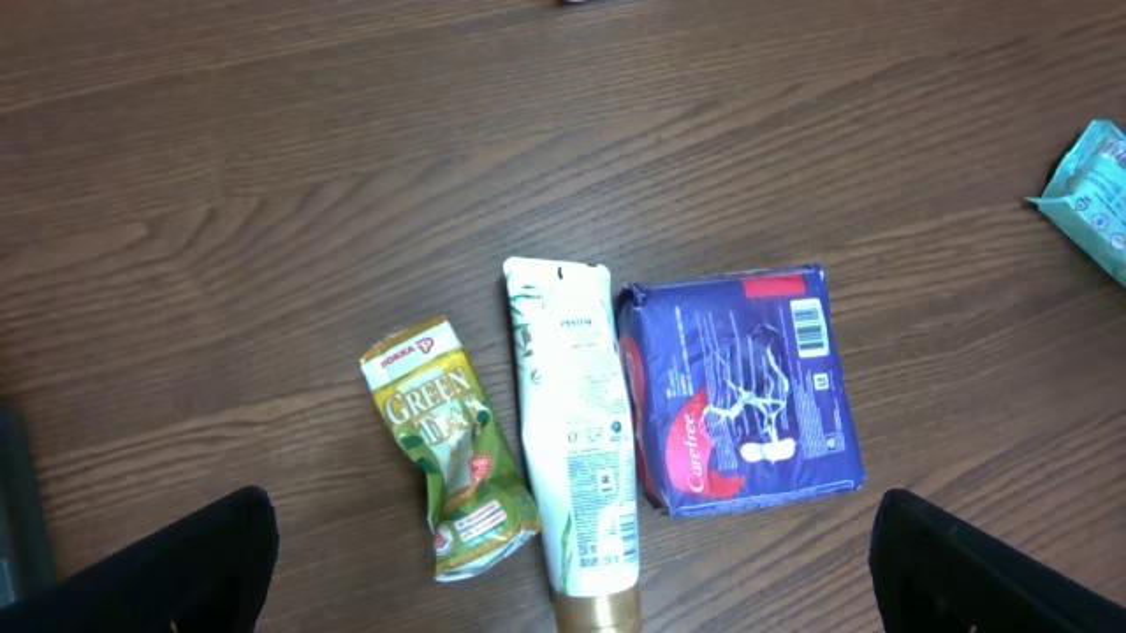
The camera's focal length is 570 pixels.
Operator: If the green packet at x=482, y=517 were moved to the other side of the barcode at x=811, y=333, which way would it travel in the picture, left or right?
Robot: right
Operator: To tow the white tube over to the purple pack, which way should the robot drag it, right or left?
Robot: right
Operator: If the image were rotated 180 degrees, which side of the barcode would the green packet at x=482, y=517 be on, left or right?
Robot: right
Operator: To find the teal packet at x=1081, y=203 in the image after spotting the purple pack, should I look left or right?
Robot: right
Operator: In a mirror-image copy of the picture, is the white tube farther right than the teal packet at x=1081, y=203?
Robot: yes
